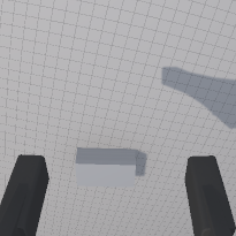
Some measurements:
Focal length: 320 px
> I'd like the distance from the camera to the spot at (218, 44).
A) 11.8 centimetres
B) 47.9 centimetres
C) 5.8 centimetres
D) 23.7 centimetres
D)
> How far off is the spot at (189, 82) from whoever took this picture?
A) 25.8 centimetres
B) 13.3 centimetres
A)
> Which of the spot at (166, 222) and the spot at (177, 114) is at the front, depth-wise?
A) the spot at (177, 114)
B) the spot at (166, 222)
A)
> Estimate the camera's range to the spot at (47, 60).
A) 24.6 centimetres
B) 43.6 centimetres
A)
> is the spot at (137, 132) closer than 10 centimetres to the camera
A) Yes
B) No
B)
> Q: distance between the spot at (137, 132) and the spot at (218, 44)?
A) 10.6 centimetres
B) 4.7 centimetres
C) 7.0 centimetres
A)
